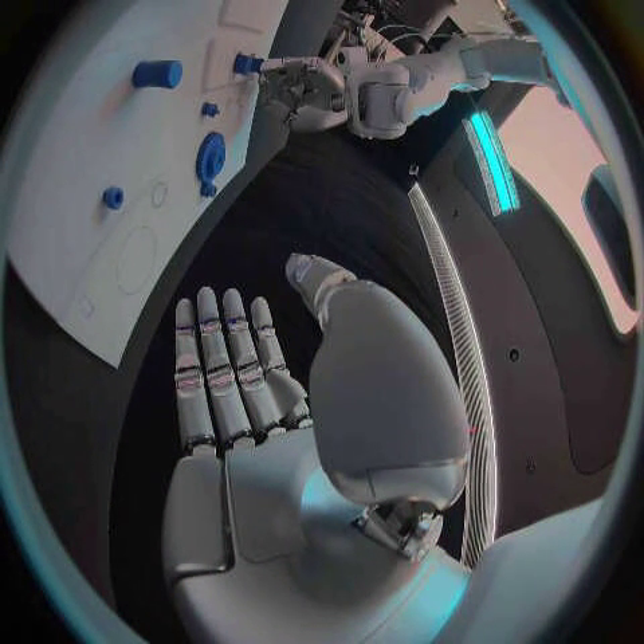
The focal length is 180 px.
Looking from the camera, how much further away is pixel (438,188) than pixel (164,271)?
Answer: 1.83 metres
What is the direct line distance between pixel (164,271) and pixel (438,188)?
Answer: 3.10 metres
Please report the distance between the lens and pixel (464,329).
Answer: 1.24 metres
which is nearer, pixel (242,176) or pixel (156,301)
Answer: pixel (156,301)
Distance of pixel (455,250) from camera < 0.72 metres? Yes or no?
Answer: no
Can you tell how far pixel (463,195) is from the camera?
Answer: 1.58 metres
